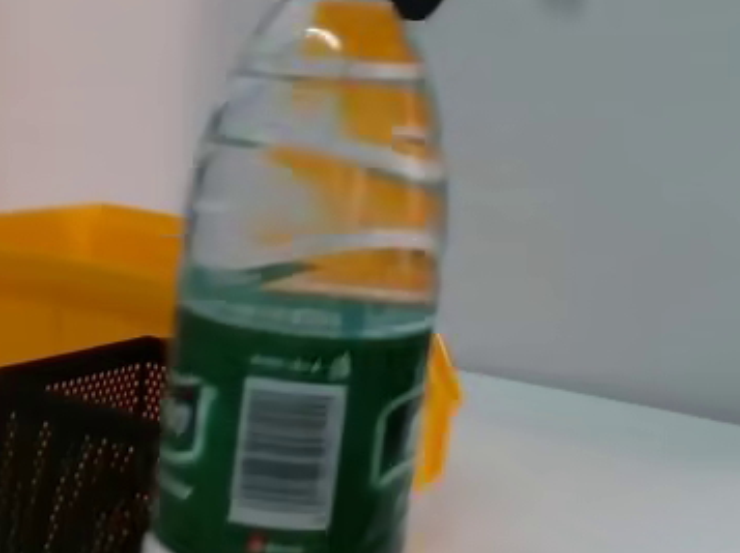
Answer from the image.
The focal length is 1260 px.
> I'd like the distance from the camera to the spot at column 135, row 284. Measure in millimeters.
about 471 millimeters
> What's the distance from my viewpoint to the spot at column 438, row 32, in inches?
about 33.2 inches
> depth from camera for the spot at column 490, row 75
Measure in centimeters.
about 83.4 centimeters
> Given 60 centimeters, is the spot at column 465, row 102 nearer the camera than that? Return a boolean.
false
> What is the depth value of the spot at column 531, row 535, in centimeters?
about 57.8 centimeters
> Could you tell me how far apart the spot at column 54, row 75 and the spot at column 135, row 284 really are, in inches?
about 10.4 inches
